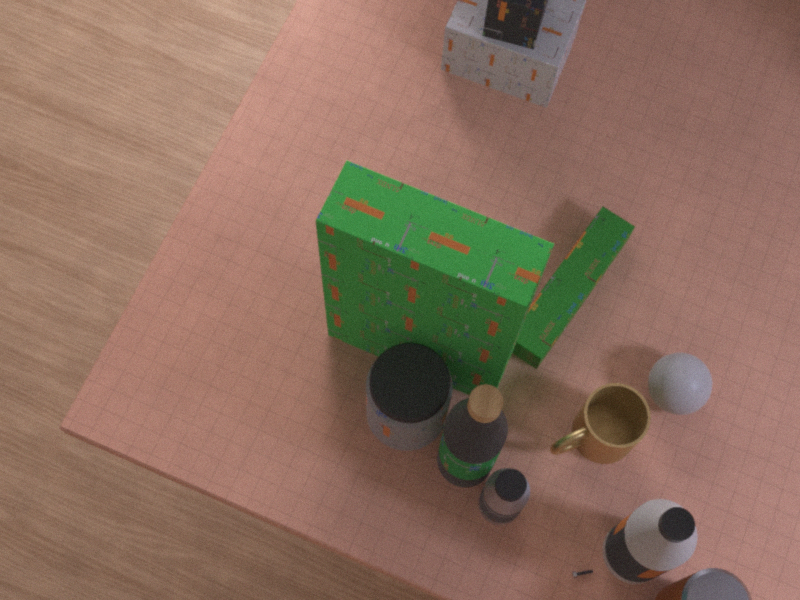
> will need to grip the jar at (408,396), how wide is it
Give it in millimetres. No need to be exact. Spell it out.
Eighty-four millimetres.
> Order the box at (571,285) and the bottle at (650,541) by distance to the camera: which is closest?
The bottle.
> how wide would u say the box at (571,285) is
Give it in millimetres. No need to be exact. Spell it out.
Forty-five millimetres.
> what depth is the mug at (610,422) at
Give it in millimetres. No need to be exact. Spell it out.
One thousand one hundred eighty-four millimetres.
